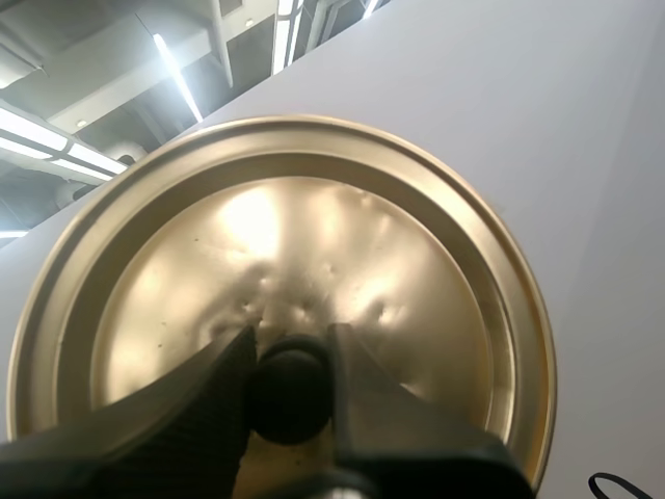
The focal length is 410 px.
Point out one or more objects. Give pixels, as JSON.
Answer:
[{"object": "golden lid", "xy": [313, 239]}]

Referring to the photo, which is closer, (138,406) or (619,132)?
(138,406)

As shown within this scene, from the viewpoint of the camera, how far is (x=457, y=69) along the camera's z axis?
1.629ft

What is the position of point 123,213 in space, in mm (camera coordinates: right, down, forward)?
(-79, -13, 146)

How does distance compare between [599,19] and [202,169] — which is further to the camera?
[599,19]

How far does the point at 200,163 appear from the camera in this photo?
15.1cm

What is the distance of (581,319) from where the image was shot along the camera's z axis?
53.9 centimetres

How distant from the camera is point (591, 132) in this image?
529mm

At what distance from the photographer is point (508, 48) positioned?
507 mm

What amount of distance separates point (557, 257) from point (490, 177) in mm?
141

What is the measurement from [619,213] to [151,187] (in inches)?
23.53

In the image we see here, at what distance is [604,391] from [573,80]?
1.386 ft

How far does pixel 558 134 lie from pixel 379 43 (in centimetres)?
25.8

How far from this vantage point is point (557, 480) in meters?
0.55

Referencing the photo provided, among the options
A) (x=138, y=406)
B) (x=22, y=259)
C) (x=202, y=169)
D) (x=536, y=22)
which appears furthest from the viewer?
(x=536, y=22)

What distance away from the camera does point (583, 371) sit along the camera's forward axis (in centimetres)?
54.4

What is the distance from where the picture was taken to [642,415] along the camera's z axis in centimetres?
56.8

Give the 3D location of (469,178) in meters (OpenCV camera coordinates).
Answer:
(0.160, -0.087, 0.499)
